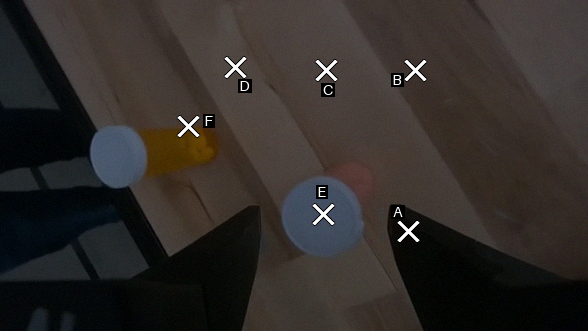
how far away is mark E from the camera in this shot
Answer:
9.6 cm
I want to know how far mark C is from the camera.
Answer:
15.1 cm
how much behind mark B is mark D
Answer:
3.0 cm
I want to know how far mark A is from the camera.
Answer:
8.8 cm
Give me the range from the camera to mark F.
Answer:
18.5 cm
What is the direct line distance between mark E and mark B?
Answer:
8.6 cm
